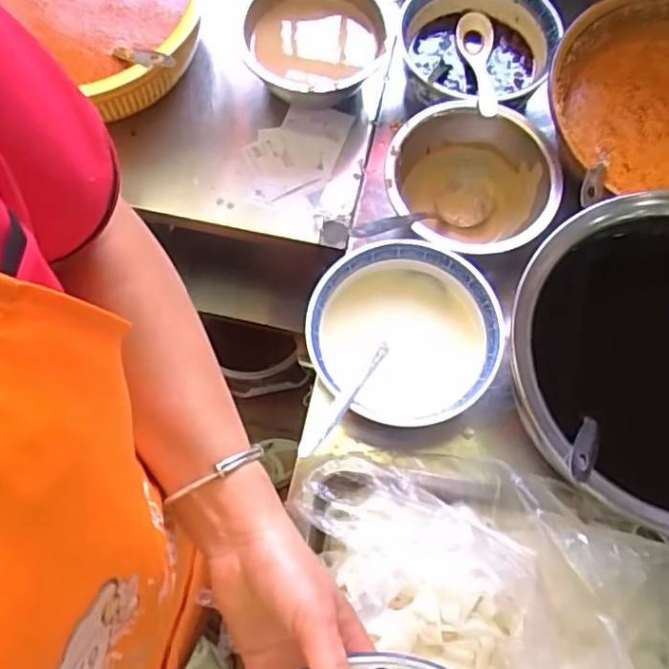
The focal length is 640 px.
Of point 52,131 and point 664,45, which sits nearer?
point 52,131

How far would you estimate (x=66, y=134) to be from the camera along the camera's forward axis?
297 mm

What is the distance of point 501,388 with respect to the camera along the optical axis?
2.197 ft

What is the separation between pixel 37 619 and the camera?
0.22 metres

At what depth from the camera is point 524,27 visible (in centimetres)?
77.1

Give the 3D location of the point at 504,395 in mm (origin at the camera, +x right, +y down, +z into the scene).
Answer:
(176, 64, 671)

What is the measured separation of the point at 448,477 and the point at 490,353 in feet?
0.40

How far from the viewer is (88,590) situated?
251mm

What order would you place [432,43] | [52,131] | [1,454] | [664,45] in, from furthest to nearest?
[432,43] → [664,45] → [52,131] → [1,454]

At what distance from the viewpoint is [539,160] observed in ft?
2.23

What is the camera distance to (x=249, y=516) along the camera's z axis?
390 millimetres

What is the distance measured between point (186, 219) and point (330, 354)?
0.23m

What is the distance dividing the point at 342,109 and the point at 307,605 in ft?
1.96

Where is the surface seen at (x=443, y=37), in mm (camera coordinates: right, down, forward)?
(136, -371, 796)

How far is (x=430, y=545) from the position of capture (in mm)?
545

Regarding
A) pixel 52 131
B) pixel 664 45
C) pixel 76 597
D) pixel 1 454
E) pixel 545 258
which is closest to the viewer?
pixel 1 454

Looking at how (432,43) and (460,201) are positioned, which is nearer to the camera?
(460,201)

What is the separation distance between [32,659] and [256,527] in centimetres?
17.5

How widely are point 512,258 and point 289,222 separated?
10.15 inches

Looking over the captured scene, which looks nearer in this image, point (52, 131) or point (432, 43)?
point (52, 131)

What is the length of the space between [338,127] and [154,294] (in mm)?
461

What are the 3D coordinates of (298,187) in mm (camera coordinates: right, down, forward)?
(-42, -171, 739)

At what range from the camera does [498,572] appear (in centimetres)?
53.0
